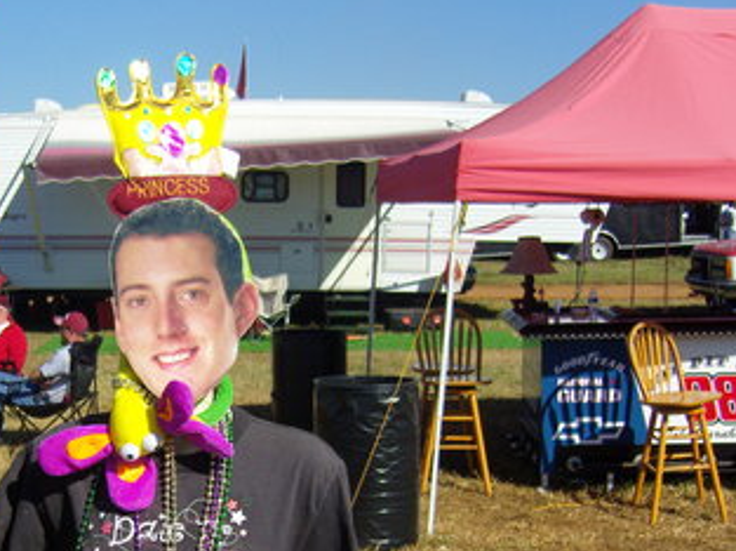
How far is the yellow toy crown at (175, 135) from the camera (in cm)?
172.0
